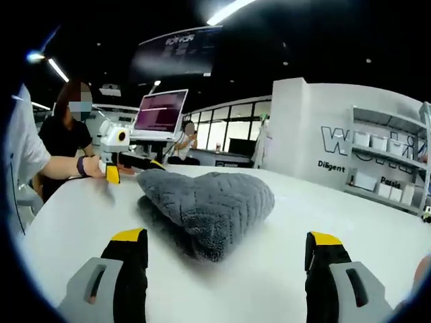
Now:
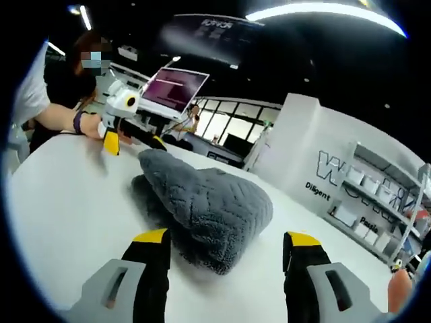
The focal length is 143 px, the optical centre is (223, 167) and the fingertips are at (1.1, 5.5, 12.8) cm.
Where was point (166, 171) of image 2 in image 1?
[158, 184]
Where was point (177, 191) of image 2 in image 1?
[168, 197]
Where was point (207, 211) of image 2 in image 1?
[193, 207]
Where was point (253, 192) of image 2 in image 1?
[244, 182]
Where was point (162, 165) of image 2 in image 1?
[155, 180]
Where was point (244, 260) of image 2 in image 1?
[246, 246]
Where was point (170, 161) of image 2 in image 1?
[162, 176]
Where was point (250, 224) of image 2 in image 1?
[240, 210]
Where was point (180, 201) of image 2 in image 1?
[171, 204]
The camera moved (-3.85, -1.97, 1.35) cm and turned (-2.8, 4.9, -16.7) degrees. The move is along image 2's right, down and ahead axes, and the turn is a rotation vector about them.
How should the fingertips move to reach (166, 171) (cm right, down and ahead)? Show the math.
Match in image 1: (158, 184)
Lens distortion: too large to triangulate
Estimated depth ≈ 16.0 cm
Right of the camera ≈ -6.9 cm
Down from the camera ≈ 0.5 cm
Offset = (right, down, depth) - fingertips = (-6.9, 0.5, 16.0) - (1.1, 5.5, 12.8) = (-8.0, -5.0, 3.2) cm
Between the fingers? no
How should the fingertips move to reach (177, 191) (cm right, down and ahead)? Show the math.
Match in image 1: (168, 197)
Lens distortion: too large to triangulate
Estimated depth ≈ 14.2 cm
Right of the camera ≈ -4.8 cm
Down from the camera ≈ 2.5 cm
Offset = (right, down, depth) - fingertips = (-4.8, 2.5, 14.2) - (1.1, 5.5, 12.8) = (-5.9, -3.0, 1.4) cm
Between the fingers? no
